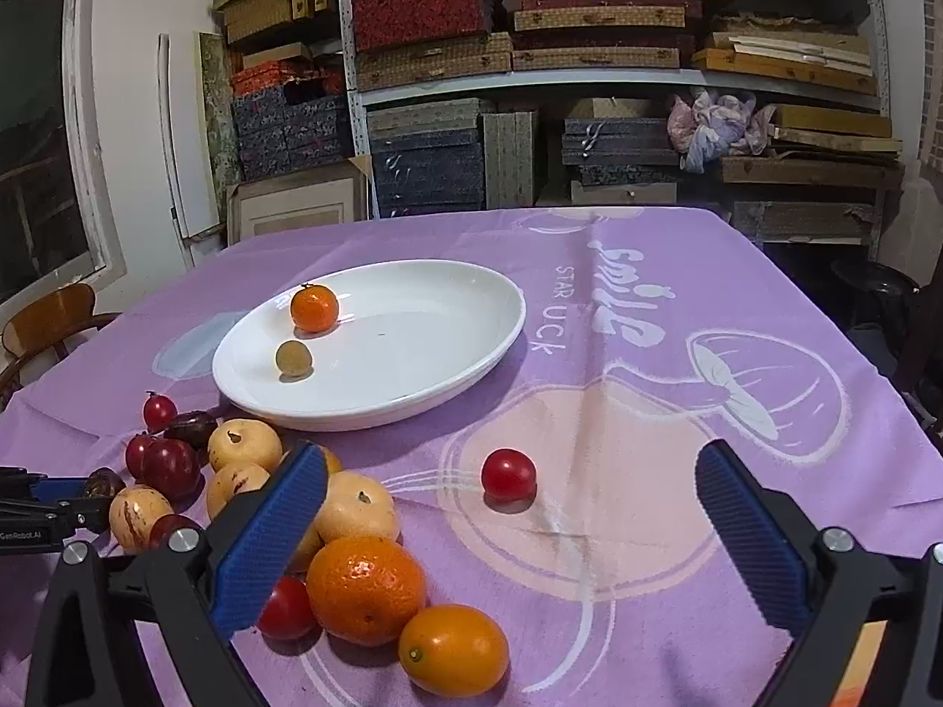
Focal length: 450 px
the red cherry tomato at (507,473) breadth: 2.7 cm
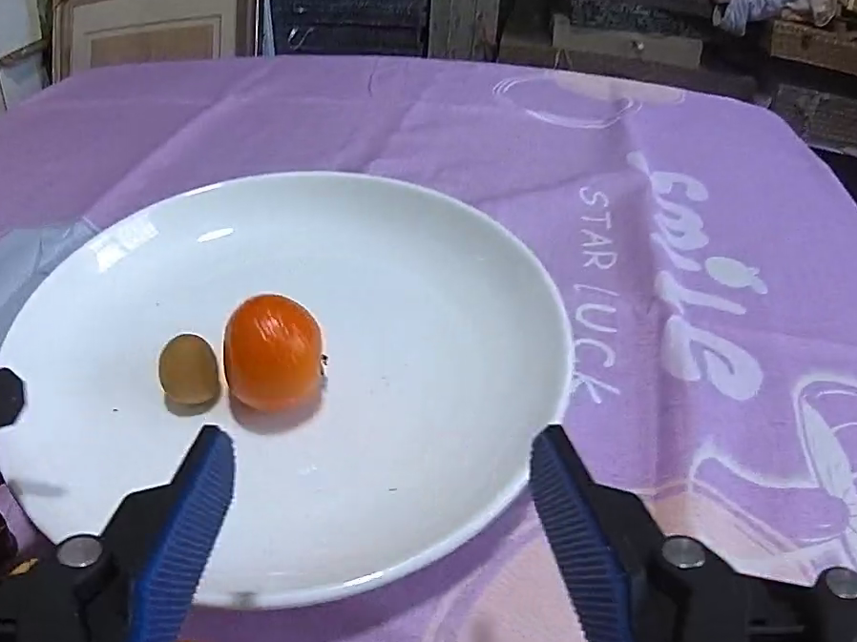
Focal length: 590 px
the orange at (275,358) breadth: 3.9 cm
